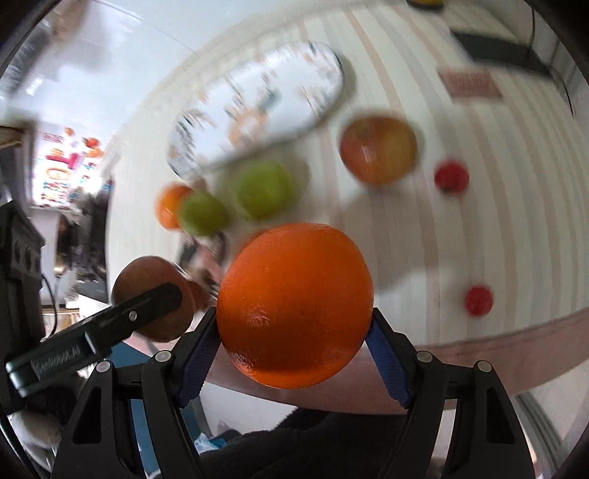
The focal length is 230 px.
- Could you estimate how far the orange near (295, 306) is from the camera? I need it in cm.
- 7.8 centimeters
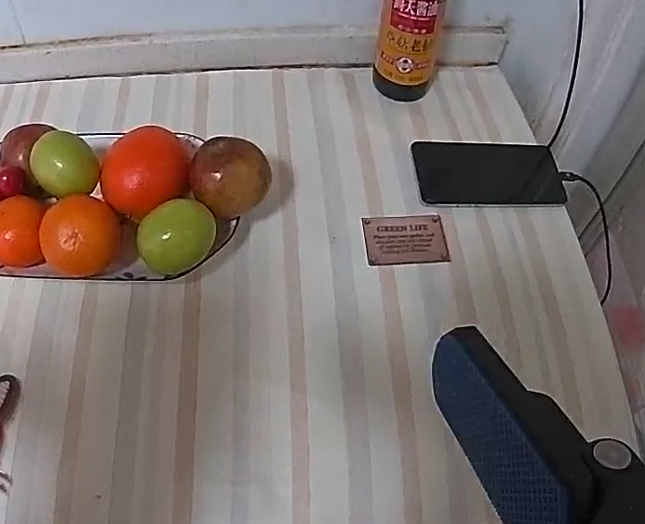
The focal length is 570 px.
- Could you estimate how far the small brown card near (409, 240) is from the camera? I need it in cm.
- 51.4 centimeters
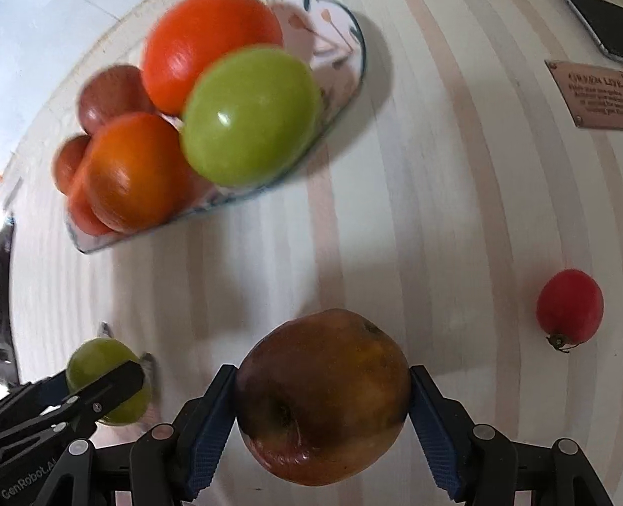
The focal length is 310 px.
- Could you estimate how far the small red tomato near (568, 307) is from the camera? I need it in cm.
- 9.0 centimeters
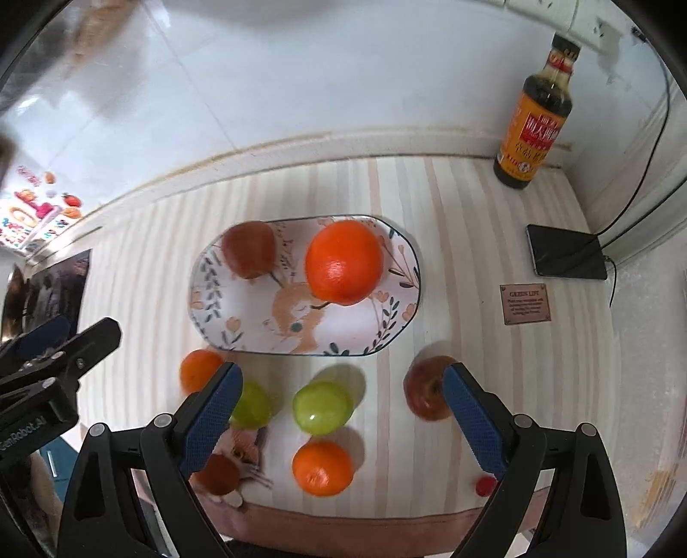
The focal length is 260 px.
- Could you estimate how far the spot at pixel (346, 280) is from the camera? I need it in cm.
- 23.5 centimeters
